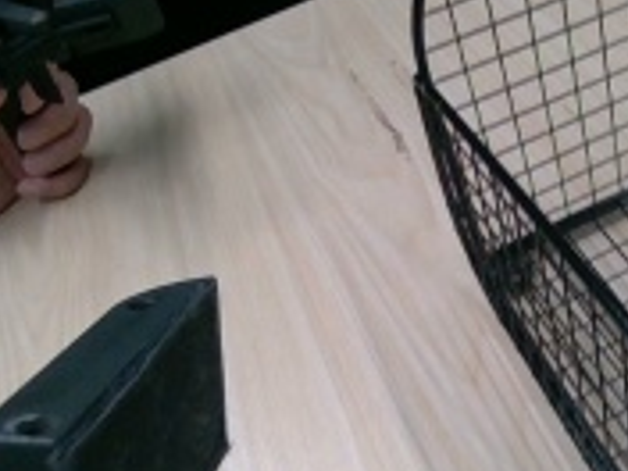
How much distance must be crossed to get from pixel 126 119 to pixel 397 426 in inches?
11.93

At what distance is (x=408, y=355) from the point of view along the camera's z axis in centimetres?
29.9

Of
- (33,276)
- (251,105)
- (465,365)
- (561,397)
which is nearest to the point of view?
(561,397)

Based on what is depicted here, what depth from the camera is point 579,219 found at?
311 millimetres

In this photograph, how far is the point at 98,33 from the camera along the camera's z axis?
1.186ft

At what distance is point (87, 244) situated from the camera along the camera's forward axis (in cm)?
42.3

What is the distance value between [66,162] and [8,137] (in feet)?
0.103

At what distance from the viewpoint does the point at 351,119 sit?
0.427 metres

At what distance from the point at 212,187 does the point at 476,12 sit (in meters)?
0.193

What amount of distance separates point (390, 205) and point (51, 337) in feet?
0.552

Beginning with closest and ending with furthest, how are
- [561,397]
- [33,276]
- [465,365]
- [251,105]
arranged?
[561,397] < [465,365] < [33,276] < [251,105]

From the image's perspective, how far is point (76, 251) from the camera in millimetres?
421

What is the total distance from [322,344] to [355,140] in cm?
13.5

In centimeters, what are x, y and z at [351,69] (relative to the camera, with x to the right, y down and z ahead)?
(2.4, -9.8, 46.5)

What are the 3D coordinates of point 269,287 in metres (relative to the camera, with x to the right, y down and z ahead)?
(-0.018, 0.023, 0.354)

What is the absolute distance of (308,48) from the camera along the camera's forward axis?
1.638 ft

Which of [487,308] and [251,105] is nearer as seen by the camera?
[487,308]

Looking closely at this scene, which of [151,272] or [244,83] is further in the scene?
[244,83]

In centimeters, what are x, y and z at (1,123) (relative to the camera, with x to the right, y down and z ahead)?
(-16.2, -5.9, 44.2)

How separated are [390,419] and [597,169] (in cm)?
15.1

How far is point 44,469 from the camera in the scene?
0.064m

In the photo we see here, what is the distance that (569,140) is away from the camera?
0.359 metres

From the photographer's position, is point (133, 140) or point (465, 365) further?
point (133, 140)
